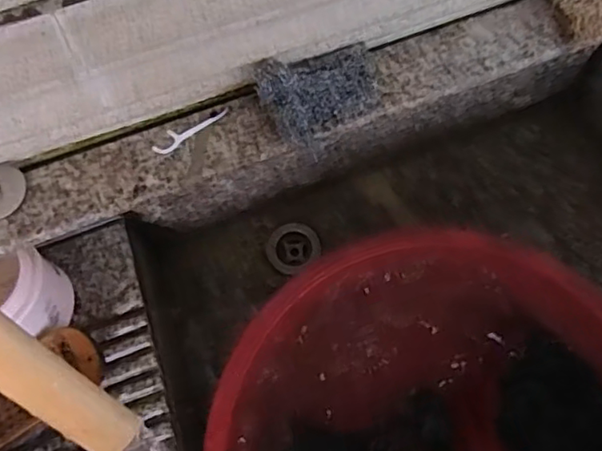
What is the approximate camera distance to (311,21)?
1.466 ft

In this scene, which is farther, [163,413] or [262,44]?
[163,413]

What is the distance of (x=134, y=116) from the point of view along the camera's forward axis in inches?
18.35

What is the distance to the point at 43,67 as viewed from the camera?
0.383 metres

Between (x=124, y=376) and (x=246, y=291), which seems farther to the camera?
(x=246, y=291)

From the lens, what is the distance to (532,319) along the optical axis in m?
0.572

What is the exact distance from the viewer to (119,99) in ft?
1.466

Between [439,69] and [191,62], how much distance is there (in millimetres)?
205

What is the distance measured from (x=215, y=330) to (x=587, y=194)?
17.06 inches

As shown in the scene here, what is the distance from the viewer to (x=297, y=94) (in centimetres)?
46.2

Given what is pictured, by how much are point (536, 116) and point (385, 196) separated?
0.201 meters

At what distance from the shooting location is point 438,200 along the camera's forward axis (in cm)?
68.0

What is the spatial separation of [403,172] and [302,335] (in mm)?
246

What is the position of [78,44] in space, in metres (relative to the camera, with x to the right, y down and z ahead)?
(-0.140, -0.114, 0.376)

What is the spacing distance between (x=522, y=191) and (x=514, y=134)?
2.71 inches

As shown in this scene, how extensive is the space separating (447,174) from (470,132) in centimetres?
5.2

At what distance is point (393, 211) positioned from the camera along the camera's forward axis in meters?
0.679

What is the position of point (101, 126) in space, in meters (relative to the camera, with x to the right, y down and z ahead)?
(-0.155, -0.077, 0.464)

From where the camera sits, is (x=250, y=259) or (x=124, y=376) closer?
(x=124, y=376)

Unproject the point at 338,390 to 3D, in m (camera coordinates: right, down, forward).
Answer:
(0.033, 0.145, 0.544)

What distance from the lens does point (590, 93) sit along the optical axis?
2.171 ft

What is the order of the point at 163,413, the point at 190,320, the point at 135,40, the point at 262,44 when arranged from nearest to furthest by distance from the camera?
the point at 135,40 < the point at 262,44 < the point at 163,413 < the point at 190,320

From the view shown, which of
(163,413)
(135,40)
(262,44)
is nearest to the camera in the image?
(135,40)
